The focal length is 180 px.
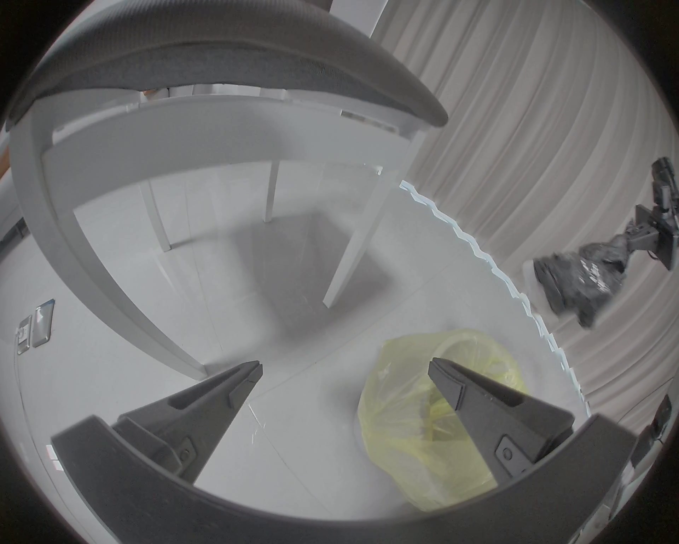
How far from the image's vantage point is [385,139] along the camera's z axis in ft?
0.522

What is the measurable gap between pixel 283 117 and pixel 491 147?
1447 mm

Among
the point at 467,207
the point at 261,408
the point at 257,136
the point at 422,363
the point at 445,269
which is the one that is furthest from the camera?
the point at 467,207

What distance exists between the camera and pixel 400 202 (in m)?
1.134

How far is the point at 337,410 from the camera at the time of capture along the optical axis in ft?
1.047

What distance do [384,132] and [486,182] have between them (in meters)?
1.339

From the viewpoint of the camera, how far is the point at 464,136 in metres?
0.937

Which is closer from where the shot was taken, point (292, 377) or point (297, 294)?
point (292, 377)

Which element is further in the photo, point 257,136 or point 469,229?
point 469,229

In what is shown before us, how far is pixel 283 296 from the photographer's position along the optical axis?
0.448 meters

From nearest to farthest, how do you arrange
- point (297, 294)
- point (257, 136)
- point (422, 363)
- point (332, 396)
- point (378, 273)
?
point (257, 136), point (422, 363), point (332, 396), point (297, 294), point (378, 273)

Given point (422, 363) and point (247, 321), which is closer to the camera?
point (422, 363)

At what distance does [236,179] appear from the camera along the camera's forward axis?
0.725 metres

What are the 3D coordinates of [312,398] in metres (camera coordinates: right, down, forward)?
(-0.056, 0.249, 0.320)

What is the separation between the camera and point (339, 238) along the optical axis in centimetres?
66.3

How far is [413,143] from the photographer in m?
0.188

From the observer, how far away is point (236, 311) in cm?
38.3

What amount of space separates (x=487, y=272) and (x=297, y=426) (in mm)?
1256

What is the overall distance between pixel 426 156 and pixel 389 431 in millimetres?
1629

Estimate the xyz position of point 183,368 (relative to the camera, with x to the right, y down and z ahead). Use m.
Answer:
(-0.242, 0.146, 0.209)

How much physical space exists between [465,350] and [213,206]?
0.821 meters

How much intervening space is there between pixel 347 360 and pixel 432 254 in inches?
26.48

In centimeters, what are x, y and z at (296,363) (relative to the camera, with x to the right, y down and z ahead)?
(-9.2, 18.8, 35.6)
